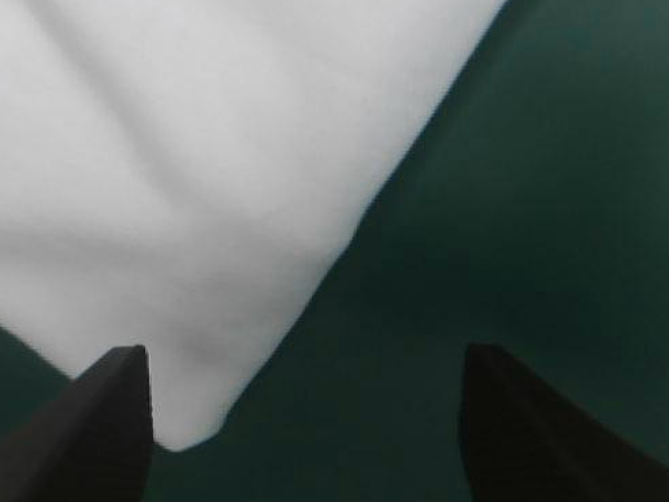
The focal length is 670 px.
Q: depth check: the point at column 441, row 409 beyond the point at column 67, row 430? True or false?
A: true
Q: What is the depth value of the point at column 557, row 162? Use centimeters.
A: Roughly 14.5 centimeters from the viewpoint.
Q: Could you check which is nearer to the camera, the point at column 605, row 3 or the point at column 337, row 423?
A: The point at column 605, row 3 is nearer.
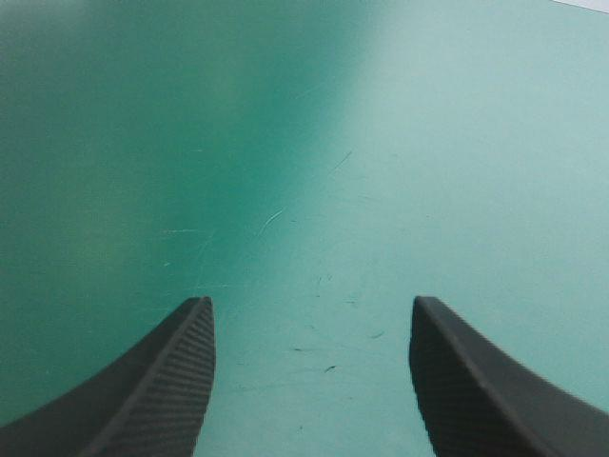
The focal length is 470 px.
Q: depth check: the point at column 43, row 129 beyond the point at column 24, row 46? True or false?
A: false
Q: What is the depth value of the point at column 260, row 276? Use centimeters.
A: Roughly 28.0 centimeters from the viewpoint.
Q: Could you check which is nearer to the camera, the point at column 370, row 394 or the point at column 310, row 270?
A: The point at column 370, row 394 is nearer.
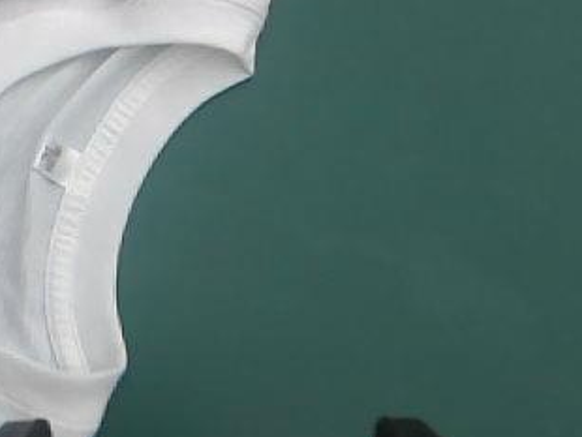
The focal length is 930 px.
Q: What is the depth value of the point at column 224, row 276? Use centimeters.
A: Roughly 36.9 centimeters from the viewpoint.
